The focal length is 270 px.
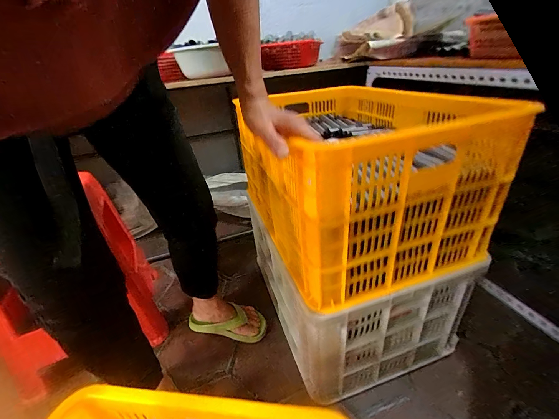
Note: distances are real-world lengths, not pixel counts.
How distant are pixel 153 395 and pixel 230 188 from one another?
41.32 inches

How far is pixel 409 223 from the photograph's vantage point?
1.532 ft

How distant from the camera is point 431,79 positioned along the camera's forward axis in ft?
2.629

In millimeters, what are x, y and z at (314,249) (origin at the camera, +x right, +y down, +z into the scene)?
(56, 66, 438)

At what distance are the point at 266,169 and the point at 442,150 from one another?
1.246 ft

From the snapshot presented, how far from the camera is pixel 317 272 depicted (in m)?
0.452

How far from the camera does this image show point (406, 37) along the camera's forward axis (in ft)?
3.463

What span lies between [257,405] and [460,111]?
61.7cm

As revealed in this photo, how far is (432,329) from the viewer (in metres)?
0.592

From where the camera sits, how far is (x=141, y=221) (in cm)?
128.2

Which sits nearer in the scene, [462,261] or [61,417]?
[61,417]

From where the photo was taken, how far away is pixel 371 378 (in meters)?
0.637

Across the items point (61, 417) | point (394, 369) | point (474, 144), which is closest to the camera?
point (61, 417)

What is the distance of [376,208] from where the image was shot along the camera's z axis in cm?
42.0

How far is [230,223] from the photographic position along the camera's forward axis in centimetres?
142.7

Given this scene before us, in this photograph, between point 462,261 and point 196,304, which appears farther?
point 196,304

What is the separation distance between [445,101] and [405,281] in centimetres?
38.5

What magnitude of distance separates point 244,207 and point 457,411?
1033 millimetres

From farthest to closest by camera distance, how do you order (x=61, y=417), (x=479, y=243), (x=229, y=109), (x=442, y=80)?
(x=229, y=109), (x=442, y=80), (x=479, y=243), (x=61, y=417)

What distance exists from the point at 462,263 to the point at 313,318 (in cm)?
30.3

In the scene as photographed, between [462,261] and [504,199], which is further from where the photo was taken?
[504,199]

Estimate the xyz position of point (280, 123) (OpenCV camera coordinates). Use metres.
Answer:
(0.002, -0.120, 0.377)

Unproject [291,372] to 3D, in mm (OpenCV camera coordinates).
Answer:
(32, 428, 708)
